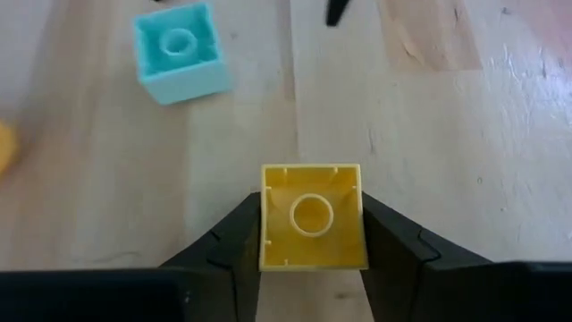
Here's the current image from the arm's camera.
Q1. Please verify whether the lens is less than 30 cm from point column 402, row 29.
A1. Yes.

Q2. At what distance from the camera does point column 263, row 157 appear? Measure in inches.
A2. 4.8

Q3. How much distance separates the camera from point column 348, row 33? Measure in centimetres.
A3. 14.2

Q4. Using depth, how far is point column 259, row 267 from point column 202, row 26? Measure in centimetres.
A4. 9.7

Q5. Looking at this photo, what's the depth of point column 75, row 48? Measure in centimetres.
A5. 14.3

